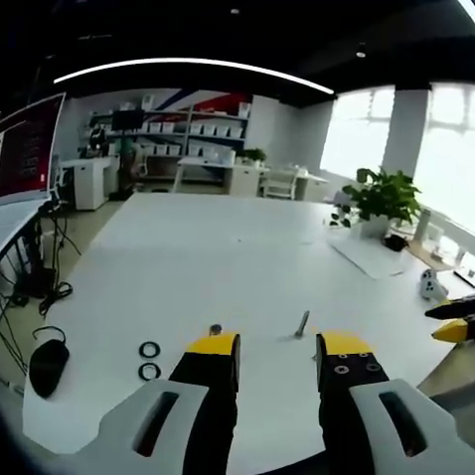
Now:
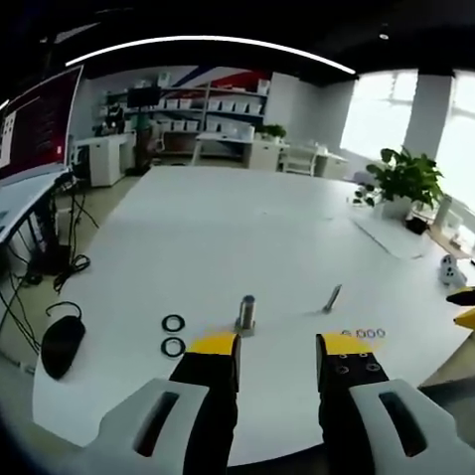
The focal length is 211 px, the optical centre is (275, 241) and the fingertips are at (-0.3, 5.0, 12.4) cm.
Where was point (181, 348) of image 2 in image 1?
[157, 373]
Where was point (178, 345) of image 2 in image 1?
[154, 370]
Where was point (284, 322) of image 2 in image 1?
[257, 347]
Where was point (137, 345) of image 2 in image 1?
[117, 369]
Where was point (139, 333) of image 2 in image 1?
[119, 358]
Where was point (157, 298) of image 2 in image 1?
[135, 325]
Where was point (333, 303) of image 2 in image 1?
[304, 328]
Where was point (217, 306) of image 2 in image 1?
[191, 333]
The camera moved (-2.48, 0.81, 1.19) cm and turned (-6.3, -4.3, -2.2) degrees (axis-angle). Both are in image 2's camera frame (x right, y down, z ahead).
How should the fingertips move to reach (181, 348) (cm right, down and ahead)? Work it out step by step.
Same point in image 1: (157, 373)
Lens distortion: too large to triangulate
Estimated depth ≈ 24.1 cm
Right of the camera ≈ -12.8 cm
Down from the camera ≈ 14.6 cm
From the fingertips = (right, down, depth) - fingertips = (-12.8, 14.6, 24.1) - (-0.3, 5.0, 12.4) = (-12.5, 9.6, 11.7) cm
Would closing now pinch that exact spot? no
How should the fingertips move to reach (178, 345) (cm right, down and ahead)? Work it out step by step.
Same point in image 1: (154, 370)
Lens distortion: too large to triangulate
Estimated depth ≈ 24.4 cm
Right of the camera ≈ -13.4 cm
Down from the camera ≈ 14.3 cm
From the fingertips = (right, down, depth) - fingertips = (-13.4, 14.3, 24.4) - (-0.3, 5.0, 12.4) = (-13.1, 9.3, 12.0) cm
Would closing now pinch that exact spot? no
